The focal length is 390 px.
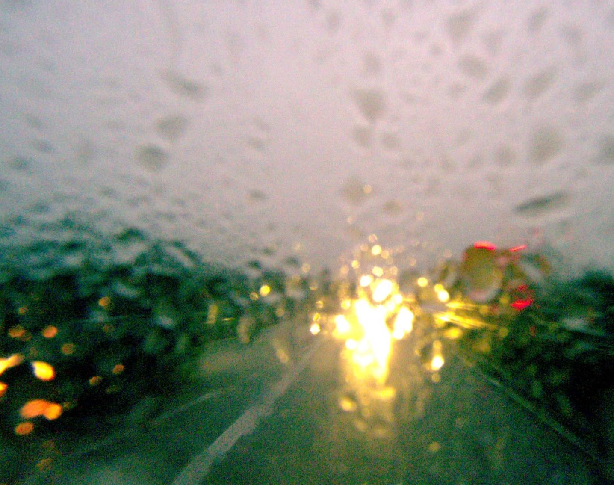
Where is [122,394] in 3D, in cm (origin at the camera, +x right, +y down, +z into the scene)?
(-306, 260, 689)

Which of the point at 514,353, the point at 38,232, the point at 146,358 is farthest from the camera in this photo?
the point at 38,232

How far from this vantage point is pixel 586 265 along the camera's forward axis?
98.6ft

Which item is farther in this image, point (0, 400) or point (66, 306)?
point (66, 306)

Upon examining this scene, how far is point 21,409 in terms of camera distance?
18.1 feet

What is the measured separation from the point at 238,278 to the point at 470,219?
58.8 m

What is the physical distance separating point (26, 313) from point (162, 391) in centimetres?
1002

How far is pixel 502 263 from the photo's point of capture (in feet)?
59.8

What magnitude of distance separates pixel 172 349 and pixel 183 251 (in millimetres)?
64845

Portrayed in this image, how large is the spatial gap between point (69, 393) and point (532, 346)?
7.39m

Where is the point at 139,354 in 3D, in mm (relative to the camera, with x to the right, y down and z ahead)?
(-2932, 2049, 7381)

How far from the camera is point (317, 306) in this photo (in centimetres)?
4502

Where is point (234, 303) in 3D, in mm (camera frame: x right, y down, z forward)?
(-4890, 4419, 28331)

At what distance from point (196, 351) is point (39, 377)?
3.16 meters

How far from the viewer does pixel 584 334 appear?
495 centimetres

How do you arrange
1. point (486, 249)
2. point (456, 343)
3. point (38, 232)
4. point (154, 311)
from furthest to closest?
1. point (154, 311)
2. point (486, 249)
3. point (38, 232)
4. point (456, 343)

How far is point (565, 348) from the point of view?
5573mm

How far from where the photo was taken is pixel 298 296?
69489 mm

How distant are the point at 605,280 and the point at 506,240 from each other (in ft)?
58.7

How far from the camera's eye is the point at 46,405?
569 cm

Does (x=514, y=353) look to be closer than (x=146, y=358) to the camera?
No

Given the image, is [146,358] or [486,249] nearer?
[146,358]

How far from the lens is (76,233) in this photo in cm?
7005
